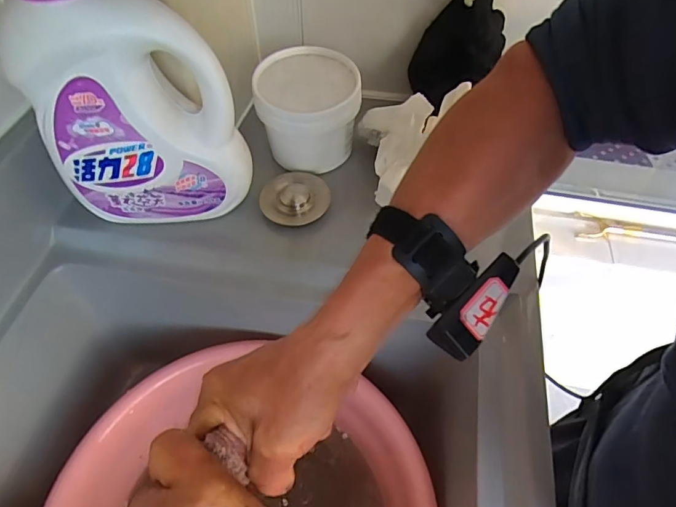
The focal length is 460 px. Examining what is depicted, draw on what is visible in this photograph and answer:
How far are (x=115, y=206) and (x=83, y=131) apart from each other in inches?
3.99

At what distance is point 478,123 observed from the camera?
10.64 inches

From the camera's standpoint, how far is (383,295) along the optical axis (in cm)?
26.9

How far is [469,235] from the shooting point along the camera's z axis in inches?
10.91

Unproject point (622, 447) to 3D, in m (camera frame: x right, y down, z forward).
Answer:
(0.215, 0.146, 0.349)

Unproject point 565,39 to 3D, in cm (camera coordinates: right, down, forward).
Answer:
(12.8, -12.0, 25.7)

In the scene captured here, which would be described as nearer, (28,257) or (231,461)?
(231,461)

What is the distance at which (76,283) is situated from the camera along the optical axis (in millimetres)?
550

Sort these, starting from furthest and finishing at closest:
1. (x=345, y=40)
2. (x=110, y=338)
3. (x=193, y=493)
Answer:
(x=345, y=40) > (x=110, y=338) > (x=193, y=493)

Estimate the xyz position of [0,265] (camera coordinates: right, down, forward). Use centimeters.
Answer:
(-39.4, 1.4, 54.3)

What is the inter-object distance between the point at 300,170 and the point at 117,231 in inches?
9.14

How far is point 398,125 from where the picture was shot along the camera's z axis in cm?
51.1

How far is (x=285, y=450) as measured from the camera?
0.244 metres

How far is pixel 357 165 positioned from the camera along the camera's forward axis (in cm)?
59.2

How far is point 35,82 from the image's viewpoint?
15.87 inches

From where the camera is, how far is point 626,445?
344 mm

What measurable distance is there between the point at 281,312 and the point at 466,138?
32.4cm

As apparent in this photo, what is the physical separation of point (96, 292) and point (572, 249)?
0.822 metres

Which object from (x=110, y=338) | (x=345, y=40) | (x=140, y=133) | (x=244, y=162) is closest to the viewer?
(x=140, y=133)

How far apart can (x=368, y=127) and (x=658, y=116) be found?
36.2 cm

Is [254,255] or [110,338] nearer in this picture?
[254,255]

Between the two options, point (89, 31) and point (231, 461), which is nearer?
point (231, 461)

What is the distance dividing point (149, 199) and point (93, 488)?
0.309m
